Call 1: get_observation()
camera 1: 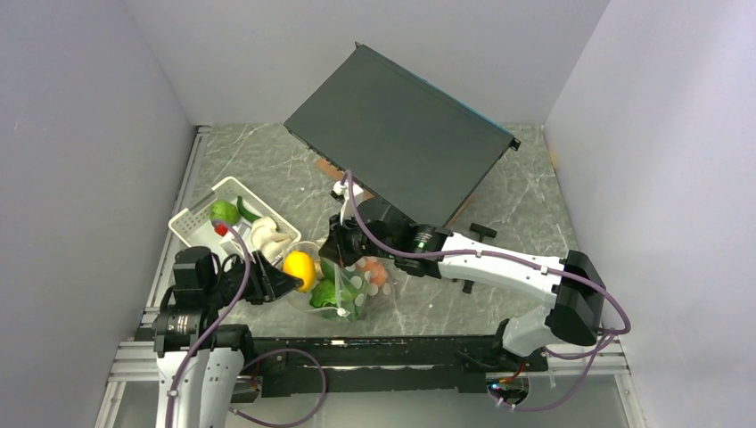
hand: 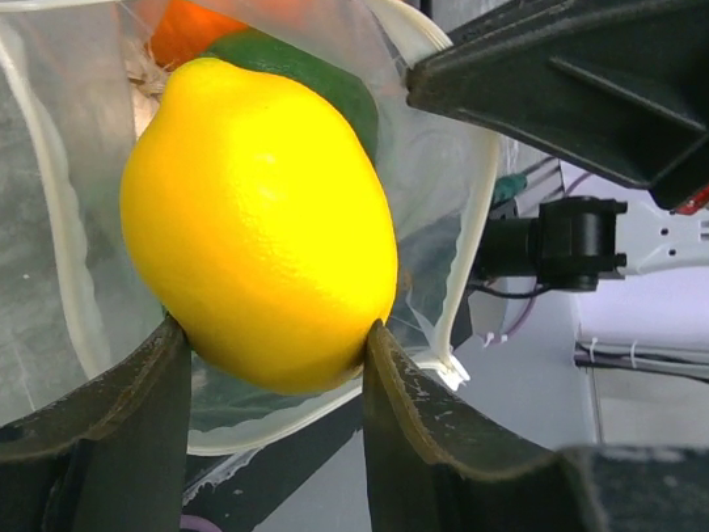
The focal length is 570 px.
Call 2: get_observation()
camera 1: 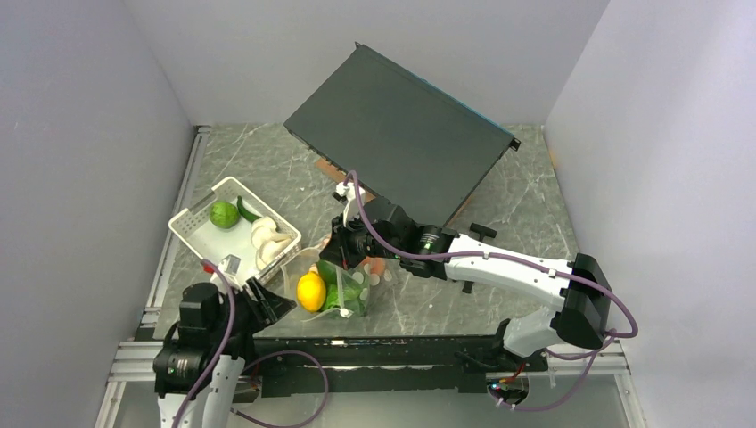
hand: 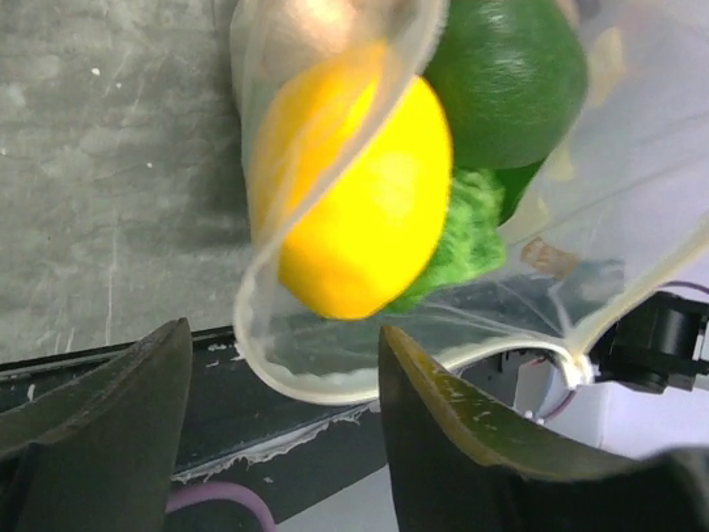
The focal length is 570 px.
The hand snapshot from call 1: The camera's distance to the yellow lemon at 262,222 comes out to 112mm.
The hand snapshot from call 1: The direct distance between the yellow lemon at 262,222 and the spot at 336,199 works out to 18mm.
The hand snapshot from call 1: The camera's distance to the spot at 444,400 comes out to 93mm.
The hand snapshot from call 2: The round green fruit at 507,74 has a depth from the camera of 187mm.
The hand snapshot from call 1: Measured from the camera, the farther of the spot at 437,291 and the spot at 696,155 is the spot at 437,291.
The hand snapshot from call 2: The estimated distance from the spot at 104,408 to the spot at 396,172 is 109mm.
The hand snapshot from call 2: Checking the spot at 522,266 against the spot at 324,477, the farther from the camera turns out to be the spot at 324,477.
